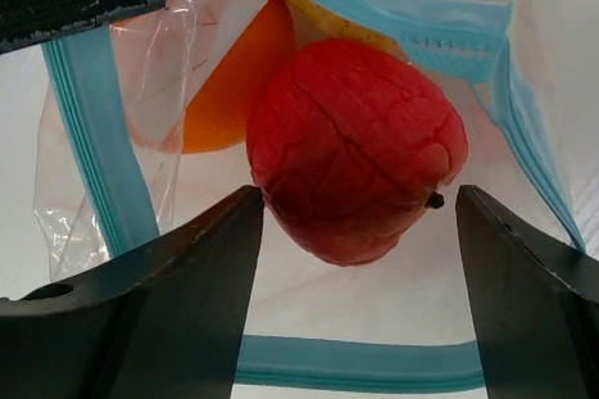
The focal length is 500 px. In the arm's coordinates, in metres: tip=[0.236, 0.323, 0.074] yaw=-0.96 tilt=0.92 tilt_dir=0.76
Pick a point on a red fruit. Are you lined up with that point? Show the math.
Red fruit: pixel (354, 139)
Spot straight below the gripper: (358, 195)
Error right in the image ≈ 0.002 m
Error up in the image ≈ 0.017 m
Image right, in the arm's axes = (cos(yaw), sin(yaw)) = (cos(-0.96), sin(-0.96)) = (0.574, -0.819)
Image up, in the arm's axes = (-sin(yaw), cos(yaw)) = (0.819, 0.574)
Move = error right × image right + error up × image up = 0.002 × (0.574, -0.819) + 0.017 × (0.819, 0.574) = (0.015, 0.008) m
New position = tip + move = (0.236, 0.323) + (0.015, 0.008) = (0.251, 0.331) m
Length of the move = √(0.015² + 0.008²) = 0.017 m
Lined up (within 0.02 m)? 0.017 < 0.02, so yes
